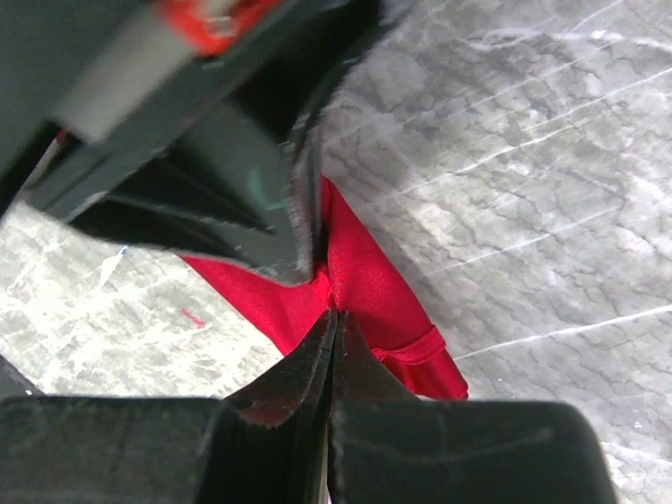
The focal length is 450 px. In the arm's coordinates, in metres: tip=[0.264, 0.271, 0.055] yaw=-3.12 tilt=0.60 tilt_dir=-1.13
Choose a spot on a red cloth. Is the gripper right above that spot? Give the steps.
Red cloth: pixel (359, 282)
Going straight down, the gripper lands at: (368, 280)
Offset right in the image ≈ 0.004 m
Offset up in the image ≈ 0.012 m
Image right, in the arm's axes = (cos(yaw), sin(yaw)) = (cos(-3.12), sin(-3.12)) = (-1.000, -0.022)
Image up, in the arm's axes = (-sin(yaw), cos(yaw)) = (0.022, -1.000)
Move = offset right × image right + offset up × image up = 0.004 × (-1.000, -0.022) + 0.012 × (0.022, -1.000) = (-0.004, -0.012) m
New position = tip + move = (0.264, 0.271) + (-0.004, -0.012) = (0.260, 0.259) m
Length of the move = √((-0.004)² + (-0.012)²) = 0.013 m
Lined up (within 0.02 m)? 0.013 < 0.02, so yes
